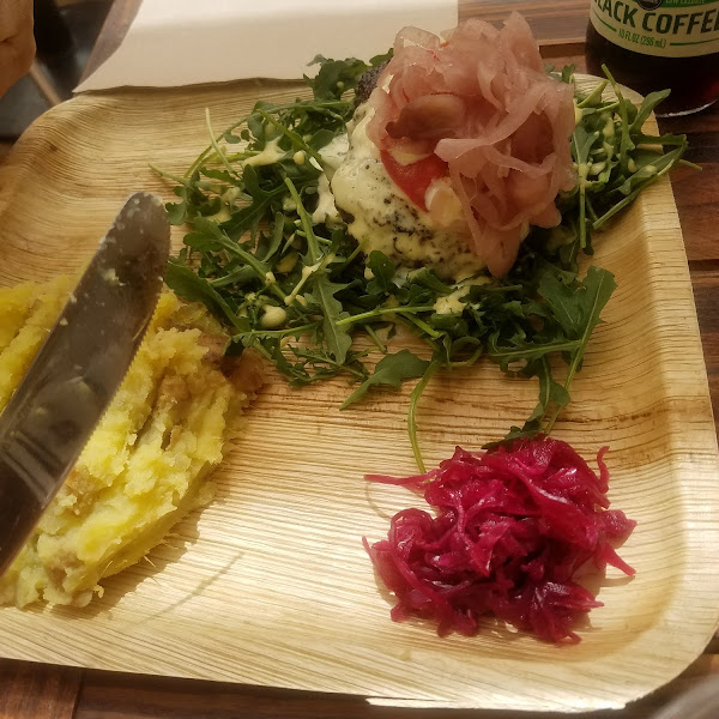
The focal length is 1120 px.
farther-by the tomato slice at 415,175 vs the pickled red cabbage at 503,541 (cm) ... 6
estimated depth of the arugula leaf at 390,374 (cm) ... 39
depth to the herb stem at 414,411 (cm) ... 38
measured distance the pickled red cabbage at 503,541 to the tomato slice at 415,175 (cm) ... 13
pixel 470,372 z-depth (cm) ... 40
